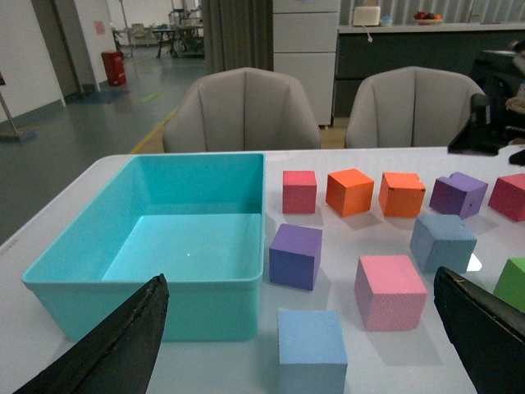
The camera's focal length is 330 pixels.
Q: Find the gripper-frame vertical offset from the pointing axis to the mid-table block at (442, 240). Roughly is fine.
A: 19 cm down
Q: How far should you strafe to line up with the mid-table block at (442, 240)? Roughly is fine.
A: 23 cm to the right
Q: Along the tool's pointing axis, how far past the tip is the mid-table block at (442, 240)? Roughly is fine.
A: 26 cm
